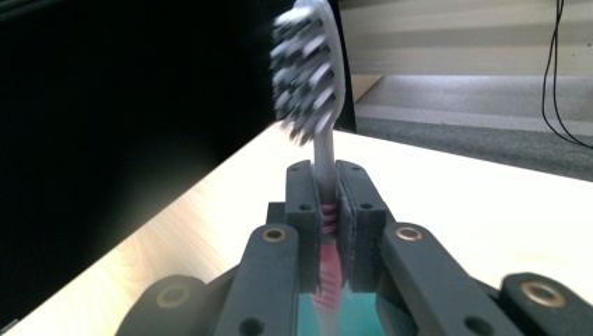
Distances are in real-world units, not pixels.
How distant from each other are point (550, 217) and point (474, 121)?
140.6 centimetres

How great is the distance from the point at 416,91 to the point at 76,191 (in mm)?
1805

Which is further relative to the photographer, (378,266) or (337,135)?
(337,135)

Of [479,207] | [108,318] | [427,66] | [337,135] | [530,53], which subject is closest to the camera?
[479,207]

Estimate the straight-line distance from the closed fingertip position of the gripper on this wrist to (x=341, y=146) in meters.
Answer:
0.366

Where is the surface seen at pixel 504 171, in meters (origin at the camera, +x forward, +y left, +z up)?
(0.333, -0.231, -0.003)

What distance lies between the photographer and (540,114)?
137.7cm

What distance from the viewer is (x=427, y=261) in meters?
0.062

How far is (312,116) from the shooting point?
0.083 m

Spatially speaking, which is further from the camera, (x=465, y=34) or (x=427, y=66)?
(x=427, y=66)

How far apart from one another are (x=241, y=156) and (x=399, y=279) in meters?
0.499

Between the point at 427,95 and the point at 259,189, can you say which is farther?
the point at 427,95

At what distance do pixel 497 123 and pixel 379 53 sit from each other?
65.5cm

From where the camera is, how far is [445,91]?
69.86 inches

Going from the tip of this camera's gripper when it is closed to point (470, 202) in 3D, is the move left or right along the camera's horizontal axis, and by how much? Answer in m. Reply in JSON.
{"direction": "right", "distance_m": 0.175}

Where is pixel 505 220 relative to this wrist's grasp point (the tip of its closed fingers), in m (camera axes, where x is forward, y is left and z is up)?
(0.176, -0.192, -0.041)

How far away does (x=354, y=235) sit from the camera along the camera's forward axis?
8.0 cm

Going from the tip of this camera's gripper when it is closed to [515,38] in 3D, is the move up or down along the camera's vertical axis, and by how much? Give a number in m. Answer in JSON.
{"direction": "up", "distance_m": 0.501}

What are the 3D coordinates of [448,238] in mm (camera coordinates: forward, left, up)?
(293, -148, -68)

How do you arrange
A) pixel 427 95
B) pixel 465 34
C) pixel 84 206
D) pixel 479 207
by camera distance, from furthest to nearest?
pixel 427 95 → pixel 465 34 → pixel 84 206 → pixel 479 207

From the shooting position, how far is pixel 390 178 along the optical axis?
382 mm

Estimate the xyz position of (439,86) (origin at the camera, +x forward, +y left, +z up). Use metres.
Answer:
(1.837, -0.880, 0.502)

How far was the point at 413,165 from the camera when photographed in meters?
0.388

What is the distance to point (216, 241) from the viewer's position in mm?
393

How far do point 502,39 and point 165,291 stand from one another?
1.483 m

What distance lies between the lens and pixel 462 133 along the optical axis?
4.828 ft

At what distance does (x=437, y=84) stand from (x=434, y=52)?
0.563m
